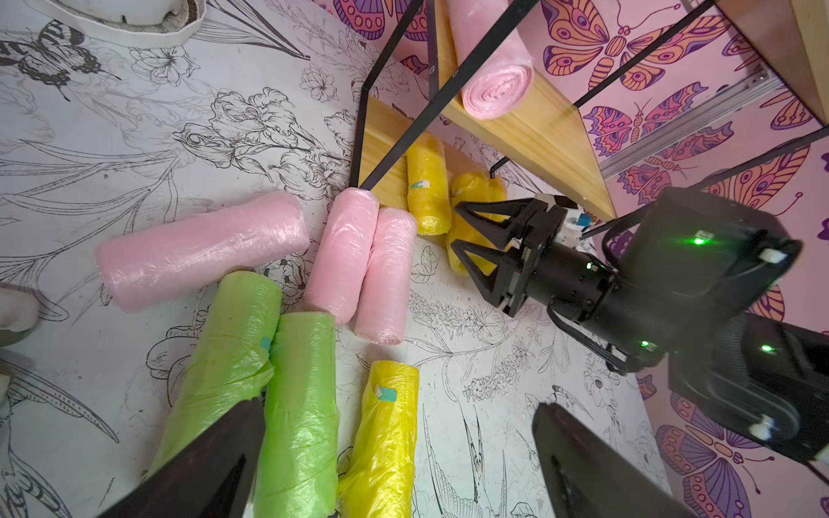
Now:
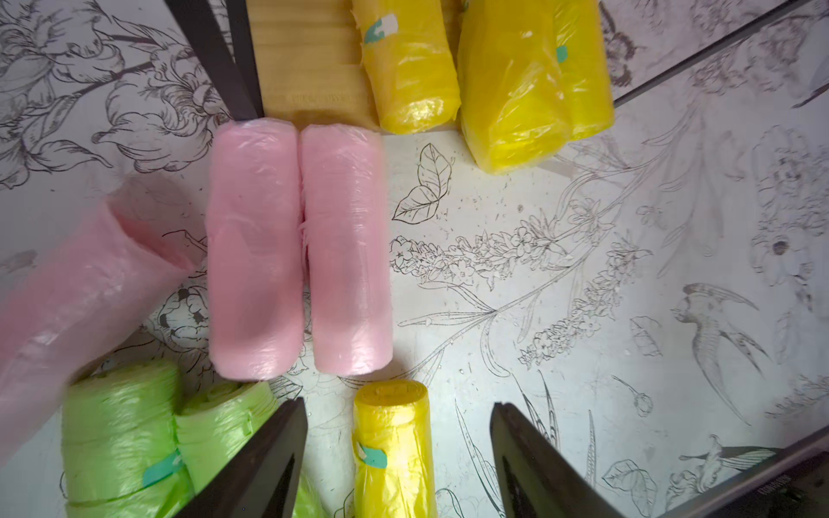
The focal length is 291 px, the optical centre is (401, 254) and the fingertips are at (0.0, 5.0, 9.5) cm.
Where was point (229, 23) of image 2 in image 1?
[352, 153]
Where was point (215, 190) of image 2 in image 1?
[344, 212]
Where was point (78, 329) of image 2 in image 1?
[259, 243]
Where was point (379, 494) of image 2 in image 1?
[387, 420]
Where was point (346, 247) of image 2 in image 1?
[395, 267]
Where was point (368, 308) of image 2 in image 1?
[399, 304]
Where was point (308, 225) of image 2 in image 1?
[376, 250]
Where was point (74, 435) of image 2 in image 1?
[234, 292]
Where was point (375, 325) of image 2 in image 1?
[400, 316]
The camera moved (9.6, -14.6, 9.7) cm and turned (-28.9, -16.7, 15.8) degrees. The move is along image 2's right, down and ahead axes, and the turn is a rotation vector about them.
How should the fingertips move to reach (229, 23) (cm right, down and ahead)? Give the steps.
Same point in image 1: (352, 153)
Lens distortion: small
Corrected for the turn = (352, 153) rotated by (28.9, 16.7, -15.8) degrees = (376, -47)
Shift in x = 376 - 229 = 147 px
Pixels from centre = 376 - 401 = -25 px
Depth = (focal length · move right - pixels from centre · move ahead) / shift = (291 · 9.6 - (-25) · 9.7) / 147 = (2793.6 - (-242.5)) / 147 = 3036.1 / 147 = 20.7 cm
Right of the camera ≈ -12.2 cm
Down from the camera ≈ -15.4 cm
Offset = (right, down, depth) - fingertips = (-12.2, -15.4, 20.7) - (0.0, 5.0, 9.5) = (-12.2, -20.4, 11.2) cm
Between the fingers? no
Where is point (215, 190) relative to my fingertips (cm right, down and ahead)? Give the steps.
Same point in image 1: (344, 212)
Lens distortion: small
Corrected for the turn = (344, 212) rotated by (28.9, 16.7, -15.8) degrees = (393, 48)
Shift in x = 393 - 215 = 178 px
Pixels from centre = 393 - 401 = -8 px
Depth = (focal length · move right - pixels from centre · move ahead) / shift = (291 · 9.6 - (-8) · 9.7) / 178 = (2793.6 - (-77.6)) / 178 = 2871.2 / 178 = 16.1 cm
Right of the camera ≈ -10.2 cm
Down from the camera ≈ -3.3 cm
Offset = (right, down, depth) - fingertips = (-10.2, -3.3, 16.1) - (0.0, 5.0, 9.5) = (-10.2, -8.3, 6.6) cm
Between the fingers? no
